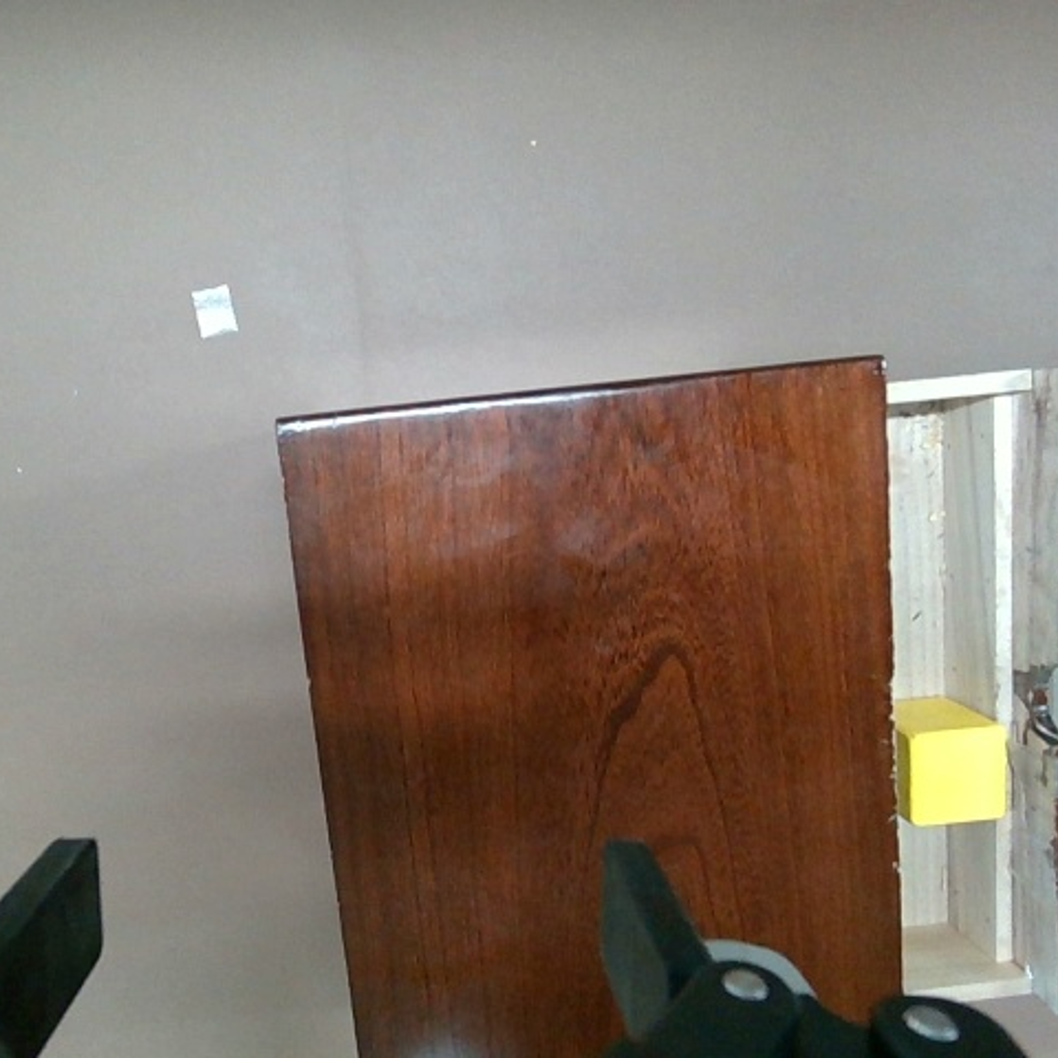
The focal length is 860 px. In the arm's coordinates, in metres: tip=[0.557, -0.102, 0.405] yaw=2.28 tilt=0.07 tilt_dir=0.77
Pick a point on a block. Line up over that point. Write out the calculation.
Block: pixel (951, 743)
Spot straight below the gripper: (379, 607)
Error right in the picture ≈ 0.282 m
Error up in the picture ≈ -0.086 m
Picture right, in the arm's axes = (cos(yaw), sin(yaw)) = (cos(2.28), sin(2.28)) = (-0.651, 0.759)
Picture up, in the arm's axes = (-sin(yaw), cos(yaw)) = (-0.759, -0.651)
Move = error right × picture right + error up × picture up = 0.282 × (-0.651, 0.759) + (-0.086) × (-0.759, -0.651) = (-0.118, 0.270) m
New position = tip + move = (0.557, -0.102) + (-0.118, 0.270) = (0.439, 0.168) m
Distance to move = √((-0.118)² + 0.270²) = 0.295 m
Already lined up (within 0.02 m)? 0.295 ≥ 0.02, so no
